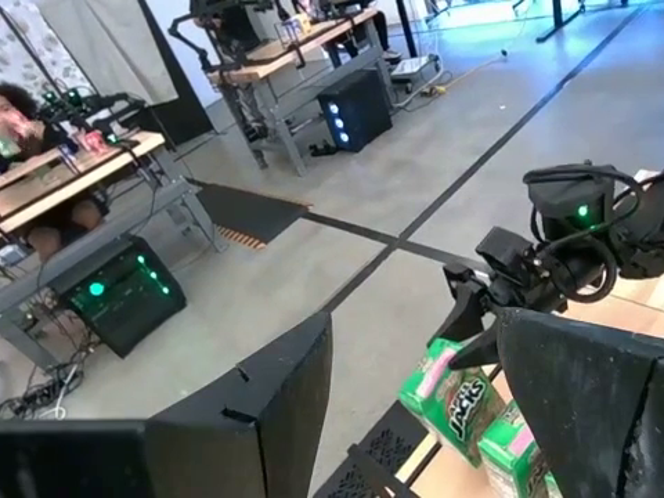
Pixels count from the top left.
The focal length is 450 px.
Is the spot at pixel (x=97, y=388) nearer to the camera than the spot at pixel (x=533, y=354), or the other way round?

the spot at pixel (x=533, y=354)

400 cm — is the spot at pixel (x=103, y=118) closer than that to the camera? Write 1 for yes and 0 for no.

1

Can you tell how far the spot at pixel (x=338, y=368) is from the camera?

about 188 cm

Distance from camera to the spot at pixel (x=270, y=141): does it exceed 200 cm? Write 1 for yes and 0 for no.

1

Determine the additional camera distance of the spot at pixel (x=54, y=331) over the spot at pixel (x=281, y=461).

about 266 cm

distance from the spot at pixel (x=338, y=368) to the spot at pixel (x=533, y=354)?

about 187 cm

